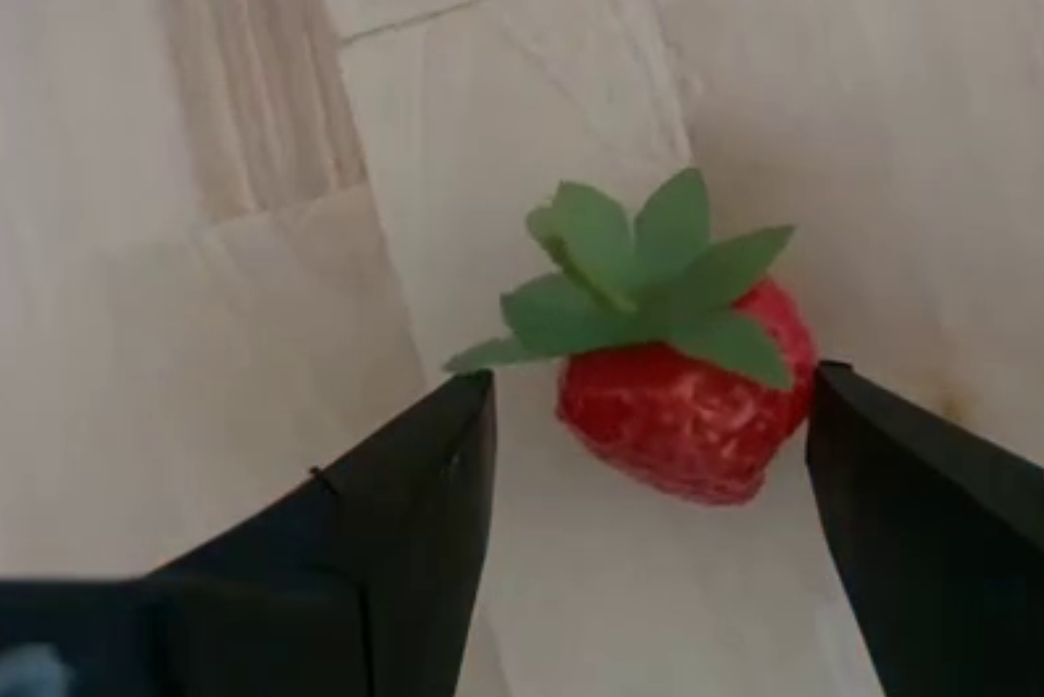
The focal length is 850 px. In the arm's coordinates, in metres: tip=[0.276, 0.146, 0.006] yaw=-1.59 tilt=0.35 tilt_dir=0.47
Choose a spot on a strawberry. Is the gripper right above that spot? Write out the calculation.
Strawberry: pixel (677, 330)
Spot straight below the gripper: (647, 400)
Error right in the picture ≈ 0.004 m
Error up in the picture ≈ 0.009 m
Picture right, in the arm's axes = (cos(yaw), sin(yaw)) = (cos(-1.59), sin(-1.59)) = (-0.019, -1.000)
Picture up, in the arm's axes = (-sin(yaw), cos(yaw)) = (1.000, -0.019)
Move = error right · picture right + error up · picture up = 0.004 · (-0.019, -1.000) + 0.009 · (1.000, -0.019) = (0.009, -0.004) m
New position = tip + move = (0.276, 0.146) + (0.009, -0.004) = (0.285, 0.142) m
Length of the move = √(0.009² + (-0.004)²) = 0.010 m
Lined up (within 0.02 m)? 0.010 < 0.02, so yes
